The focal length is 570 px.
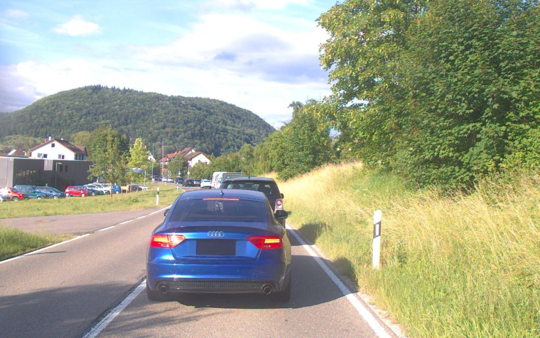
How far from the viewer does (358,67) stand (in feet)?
75.9

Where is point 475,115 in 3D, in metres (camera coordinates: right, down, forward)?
(6.98, -1.72, 19.32)

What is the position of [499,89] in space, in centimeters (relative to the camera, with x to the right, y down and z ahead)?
(668, -221, 1658)

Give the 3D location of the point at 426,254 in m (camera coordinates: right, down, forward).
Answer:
(2.65, 1.38, 9.55)

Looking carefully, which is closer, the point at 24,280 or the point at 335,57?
the point at 24,280

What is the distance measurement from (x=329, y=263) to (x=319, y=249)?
8.57 feet

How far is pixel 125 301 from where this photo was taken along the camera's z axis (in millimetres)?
7139

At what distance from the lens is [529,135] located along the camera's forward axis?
15.9m

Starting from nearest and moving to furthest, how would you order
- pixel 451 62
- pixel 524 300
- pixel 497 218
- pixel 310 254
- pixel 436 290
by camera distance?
1. pixel 524 300
2. pixel 436 290
3. pixel 497 218
4. pixel 310 254
5. pixel 451 62

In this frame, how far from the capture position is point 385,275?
8.54 meters

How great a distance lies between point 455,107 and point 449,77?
41.5 inches

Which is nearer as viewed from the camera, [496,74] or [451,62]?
[496,74]

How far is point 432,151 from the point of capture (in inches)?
686

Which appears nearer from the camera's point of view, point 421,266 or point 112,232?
point 421,266

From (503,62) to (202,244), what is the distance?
42.3 ft

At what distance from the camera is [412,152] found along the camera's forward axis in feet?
68.6

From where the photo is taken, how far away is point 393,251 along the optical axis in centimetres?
1014

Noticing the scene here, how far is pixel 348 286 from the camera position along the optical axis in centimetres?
851

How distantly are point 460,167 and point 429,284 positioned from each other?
10904 millimetres

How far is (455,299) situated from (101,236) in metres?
10.9

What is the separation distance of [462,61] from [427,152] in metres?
3.13

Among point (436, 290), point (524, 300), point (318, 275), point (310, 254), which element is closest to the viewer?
point (524, 300)

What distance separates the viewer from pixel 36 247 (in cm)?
1249
